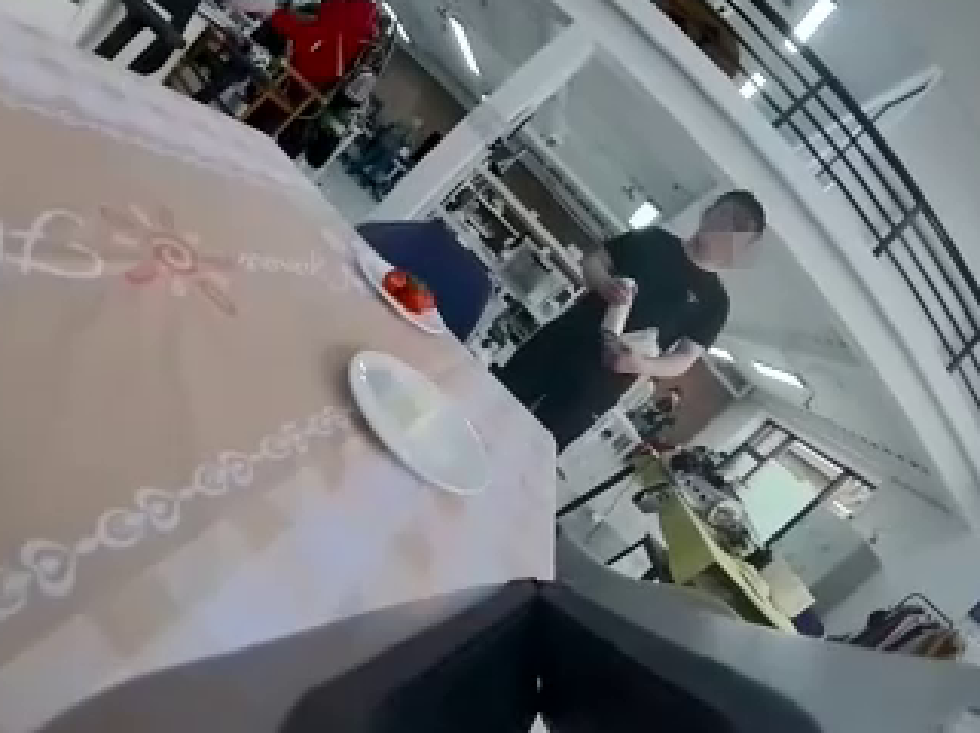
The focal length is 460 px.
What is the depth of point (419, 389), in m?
0.421
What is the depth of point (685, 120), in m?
2.779
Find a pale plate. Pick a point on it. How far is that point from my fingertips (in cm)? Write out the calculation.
Where the fingertips would meet: pixel (572, 570), depth: about 11.0 cm
Pale plate: pixel (419, 423), depth: about 38.5 cm
Forward = object depth - fingertip depth = 38.5 - 11.0 = 27.5 cm
Right of the fingertips: about -11.1 cm
Down from the fingertips: about 0.2 cm
Total distance = sqrt(forward^2 + right^2 + down^2) = sqrt(27.5^2 + (-11.1)^2 + 0.2^2) = 29.7 cm
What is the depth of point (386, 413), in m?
0.343
